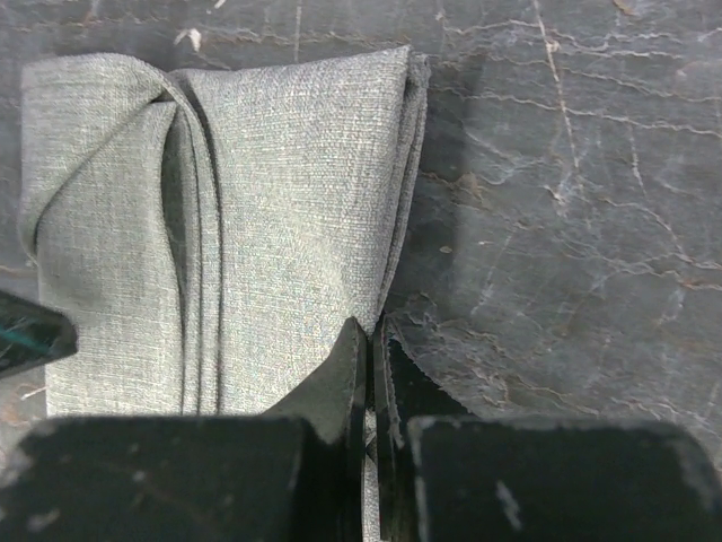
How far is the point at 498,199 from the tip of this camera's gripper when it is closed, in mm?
57

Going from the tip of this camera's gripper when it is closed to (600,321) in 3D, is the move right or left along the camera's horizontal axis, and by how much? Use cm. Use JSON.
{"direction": "right", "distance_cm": 7.0}

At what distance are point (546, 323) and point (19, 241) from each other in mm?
229

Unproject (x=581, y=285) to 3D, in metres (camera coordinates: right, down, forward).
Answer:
(0.068, 0.004, 0.147)

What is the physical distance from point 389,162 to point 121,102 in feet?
0.345

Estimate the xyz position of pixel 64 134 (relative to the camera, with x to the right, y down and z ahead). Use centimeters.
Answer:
(-11.1, -5.1, 18.6)

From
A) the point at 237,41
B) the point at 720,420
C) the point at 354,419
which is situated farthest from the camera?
the point at 237,41

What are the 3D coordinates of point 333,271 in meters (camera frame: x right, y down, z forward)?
(-0.009, 0.000, 0.161)

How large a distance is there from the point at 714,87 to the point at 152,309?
0.662 feet

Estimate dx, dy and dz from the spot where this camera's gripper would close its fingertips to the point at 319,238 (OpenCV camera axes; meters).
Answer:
(-0.017, -0.028, 0.012)

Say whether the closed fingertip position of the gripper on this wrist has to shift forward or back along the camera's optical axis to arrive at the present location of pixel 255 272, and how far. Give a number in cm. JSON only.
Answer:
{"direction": "forward", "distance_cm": 2.9}

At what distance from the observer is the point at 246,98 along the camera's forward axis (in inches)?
6.57

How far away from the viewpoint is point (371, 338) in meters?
0.128

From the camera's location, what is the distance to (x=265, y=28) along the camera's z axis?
6.84 inches

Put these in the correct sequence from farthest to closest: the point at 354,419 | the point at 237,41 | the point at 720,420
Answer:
the point at 237,41 > the point at 720,420 > the point at 354,419

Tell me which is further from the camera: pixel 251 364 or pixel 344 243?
pixel 251 364

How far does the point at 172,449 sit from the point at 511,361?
0.457 feet

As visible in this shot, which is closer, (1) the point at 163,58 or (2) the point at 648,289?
(2) the point at 648,289

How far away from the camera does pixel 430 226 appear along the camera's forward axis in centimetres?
16.1

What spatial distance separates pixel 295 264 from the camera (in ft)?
0.564

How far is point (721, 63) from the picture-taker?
5.09 inches

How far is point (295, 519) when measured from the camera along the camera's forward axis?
3.4 centimetres

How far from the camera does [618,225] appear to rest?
0.142 meters

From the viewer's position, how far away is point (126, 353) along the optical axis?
200 millimetres

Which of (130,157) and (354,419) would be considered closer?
(354,419)

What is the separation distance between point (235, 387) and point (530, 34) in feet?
0.523

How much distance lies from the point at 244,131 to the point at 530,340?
0.119 meters
